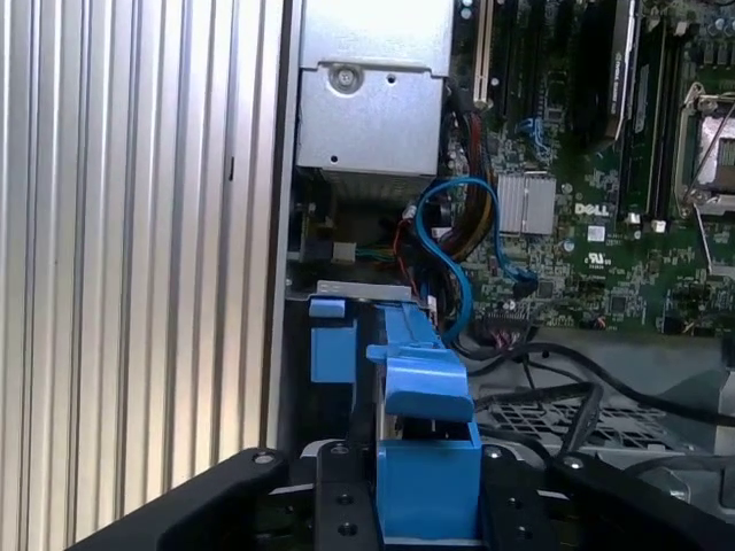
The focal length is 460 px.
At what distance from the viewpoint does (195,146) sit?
0.37 m

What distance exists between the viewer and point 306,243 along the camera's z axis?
22.7 centimetres

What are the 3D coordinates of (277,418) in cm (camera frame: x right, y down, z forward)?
(-4.1, 6.2, 20.4)

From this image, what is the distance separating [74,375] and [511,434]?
1.150 feet

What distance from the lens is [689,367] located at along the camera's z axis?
0.36 metres

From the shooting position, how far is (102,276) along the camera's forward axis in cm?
37.0

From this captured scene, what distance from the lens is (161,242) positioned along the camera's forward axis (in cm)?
36.9

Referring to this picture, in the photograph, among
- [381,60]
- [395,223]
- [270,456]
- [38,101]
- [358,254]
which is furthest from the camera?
[38,101]

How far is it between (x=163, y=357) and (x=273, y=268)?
0.747ft

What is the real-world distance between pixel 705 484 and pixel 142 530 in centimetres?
32.1

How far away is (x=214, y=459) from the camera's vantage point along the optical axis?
0.38 metres

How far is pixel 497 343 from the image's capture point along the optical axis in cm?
34.0

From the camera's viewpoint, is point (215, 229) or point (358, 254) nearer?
point (358, 254)

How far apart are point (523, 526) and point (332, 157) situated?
160mm

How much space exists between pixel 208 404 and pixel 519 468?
324mm

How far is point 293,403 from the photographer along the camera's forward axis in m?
0.27

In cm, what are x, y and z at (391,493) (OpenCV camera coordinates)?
(0.5, 4.8, 10.2)

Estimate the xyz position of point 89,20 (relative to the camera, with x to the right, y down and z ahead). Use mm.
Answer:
(-223, -208, 358)

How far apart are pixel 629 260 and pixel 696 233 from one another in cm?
5.4

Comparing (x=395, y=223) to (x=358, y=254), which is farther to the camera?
(x=395, y=223)

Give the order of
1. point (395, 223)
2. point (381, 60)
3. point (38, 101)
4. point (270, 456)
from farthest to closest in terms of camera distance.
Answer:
1. point (38, 101)
2. point (395, 223)
3. point (381, 60)
4. point (270, 456)

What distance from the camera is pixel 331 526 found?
8.2 cm

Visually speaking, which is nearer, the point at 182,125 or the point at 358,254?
the point at 358,254
